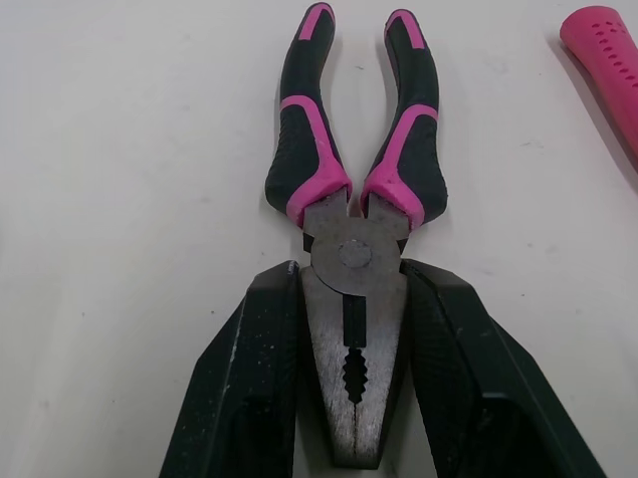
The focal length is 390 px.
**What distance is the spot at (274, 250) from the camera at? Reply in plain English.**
Along the camera's viewing axis, the spot at (274, 250) is 11.2 centimeters out.

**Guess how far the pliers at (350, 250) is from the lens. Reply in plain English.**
Seen from the camera, the pliers at (350, 250) lie at a depth of 9.0 centimeters.

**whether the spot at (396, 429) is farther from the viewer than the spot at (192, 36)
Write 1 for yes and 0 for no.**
0

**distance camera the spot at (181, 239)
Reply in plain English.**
From the viewpoint of this photo, the spot at (181, 239) is 11.1 centimeters away.

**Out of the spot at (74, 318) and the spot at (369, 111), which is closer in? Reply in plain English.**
Of the spot at (74, 318) and the spot at (369, 111), the lower depth value goes to the spot at (74, 318).

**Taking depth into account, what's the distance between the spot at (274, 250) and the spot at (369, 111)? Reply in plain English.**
Measured in 3D, the distance from the spot at (274, 250) to the spot at (369, 111) is 6.6 centimeters.

